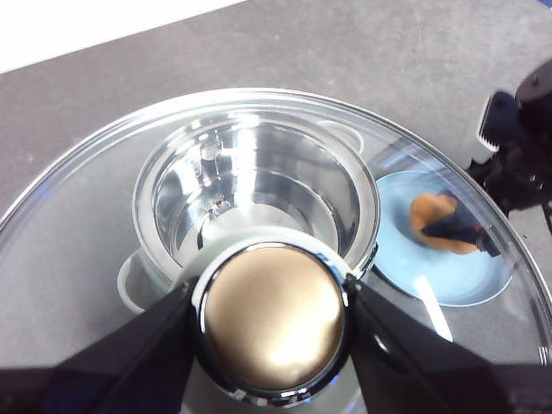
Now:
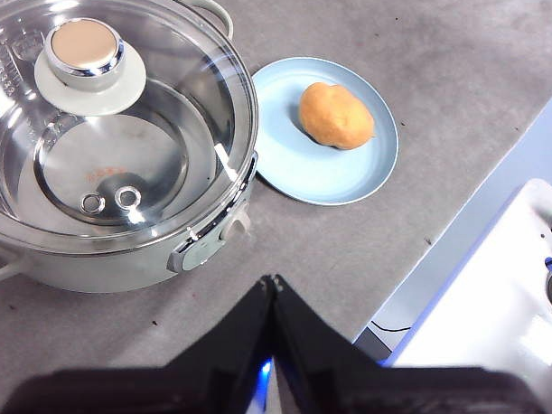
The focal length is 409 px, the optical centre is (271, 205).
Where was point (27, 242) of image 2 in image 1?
hidden
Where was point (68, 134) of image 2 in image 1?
[224, 214]
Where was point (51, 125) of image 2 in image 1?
[214, 206]
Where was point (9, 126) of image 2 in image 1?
[188, 201]
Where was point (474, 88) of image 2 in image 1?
out of view
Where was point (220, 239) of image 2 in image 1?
hidden
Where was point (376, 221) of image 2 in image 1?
[491, 330]
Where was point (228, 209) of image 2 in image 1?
hidden
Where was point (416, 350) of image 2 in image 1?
out of view
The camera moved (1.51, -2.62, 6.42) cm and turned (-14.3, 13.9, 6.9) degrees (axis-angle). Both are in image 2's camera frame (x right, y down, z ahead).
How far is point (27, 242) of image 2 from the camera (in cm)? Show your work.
Match in image 1: hidden, so can't triangulate
Depth ≈ 26.5 cm
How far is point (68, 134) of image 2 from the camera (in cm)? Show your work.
Match in image 1: (224, 214)
Lens distortion: small
Without the rotation = (224, 214) rotated by (14.3, -13.9, -6.9) degrees = (111, 120)
Shift in x = 111 - 68 = 43 px
Pixels from centre = 111 - 271 = -160 px
Depth = (focal length * move right - pixels from centre * move ahead) / shift = (409 * 1.51 - (-160) * 6.42) / 43 = (617.59 - (-1027.2)) / 43 = 1644.79 / 43 = 38.3 cm
